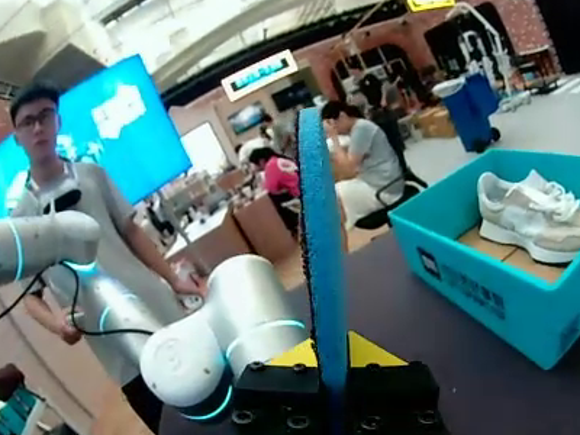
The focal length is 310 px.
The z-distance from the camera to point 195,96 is 6.55 metres.
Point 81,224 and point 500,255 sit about 0.79 metres from each other.
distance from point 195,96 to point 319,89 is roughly 2.91 metres
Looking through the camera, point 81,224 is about 0.50 metres away.
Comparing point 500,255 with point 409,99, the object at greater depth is point 409,99.
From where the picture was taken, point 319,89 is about 6.54 metres away.
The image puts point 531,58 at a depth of 3.96 metres.
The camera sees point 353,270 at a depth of 0.72 metres.
